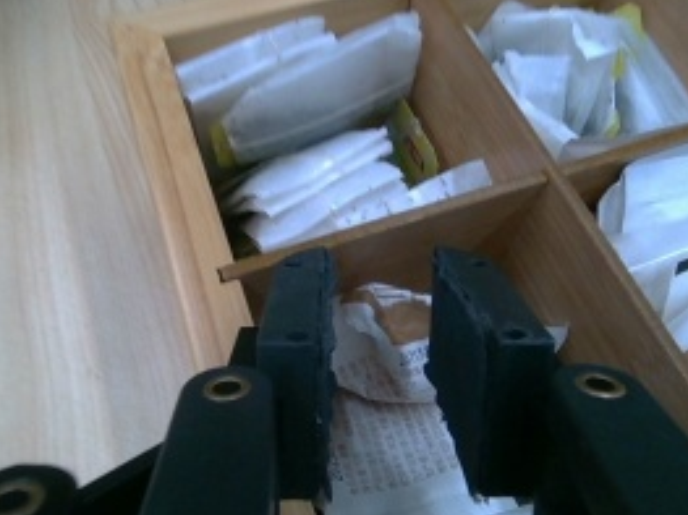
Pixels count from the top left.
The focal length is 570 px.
> Can you see whether the point at x=432, y=9 or the point at x=215, y=296 is farther from the camera?
The point at x=432, y=9.
> Can you tell how far the divider at pixel x=396, y=220 is from the camera? [centimetres]
Around 11.4 cm.
> Work out how far the point at x=406, y=11 is from the camera's viewpoint. [centimetres]
Around 15.3 cm.
> I want to know how far the crumpled printed sachet at pixel x=383, y=382 is from the camera. [centimetres]
Around 13.0 cm.
> Is the distance from the camera to the point at x=589, y=356 greater than the distance to the point at x=37, y=398? (Y/N)
N.
> Less than 30 cm from the camera: is that where the point at x=160, y=40 is? (Y/N)
Y.
> From this vantage point, how far off is the point at x=532, y=184? [centimetres]
Around 12.0 cm.
